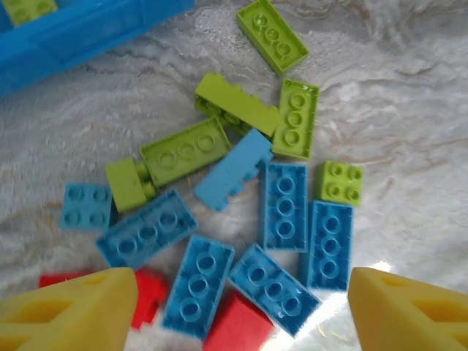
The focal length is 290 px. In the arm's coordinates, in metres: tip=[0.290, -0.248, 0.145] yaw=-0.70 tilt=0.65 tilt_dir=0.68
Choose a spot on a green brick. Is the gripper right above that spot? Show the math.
Green brick: at (264, 25)
Where the gripper would land: (220, 255)
Error right in the picture ≈ 0.036 m
Error up in the picture ≈ 0.187 m
Picture right, in the arm's axes = (cos(yaw), sin(yaw)) = (cos(-0.70), sin(-0.70)) = (0.765, -0.644)
Picture up, in the arm's axes = (-sin(yaw), cos(yaw)) = (0.644, 0.765)
Move = error right * picture right + error up * picture up = 0.036 * (0.765, -0.644) + 0.187 * (0.644, 0.765) = (0.148, 0.120) m
Goal = tip + move = (0.290, -0.248) + (0.148, 0.120) = (0.438, -0.128) m
Distance to move = sqrt(0.148^2 + 0.120^2) = 0.191 m
Lined up (within 0.02 m)? 0.191 >= 0.02, so no
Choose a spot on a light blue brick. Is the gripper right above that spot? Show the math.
Light blue brick: at (238, 167)
Where the gripper would land: (220, 255)
Error right in the picture ≈ 0.011 m
Error up in the picture ≈ 0.060 m
Picture right, in the arm's axes = (cos(yaw), sin(yaw)) = (cos(-0.70), sin(-0.70)) = (0.765, -0.644)
Picture up, in the arm's axes = (-sin(yaw), cos(yaw)) = (0.644, 0.765)
Move = error right * picture right + error up * picture up = 0.011 * (0.765, -0.644) + 0.060 * (0.644, 0.765) = (0.047, 0.039) m
Goal = tip + move = (0.290, -0.248) + (0.047, 0.039) = (0.337, -0.209) m
Distance to move = sqrt(0.047^2 + 0.039^2) = 0.061 m
Lined up (within 0.02 m)? 0.061 >= 0.02, so no
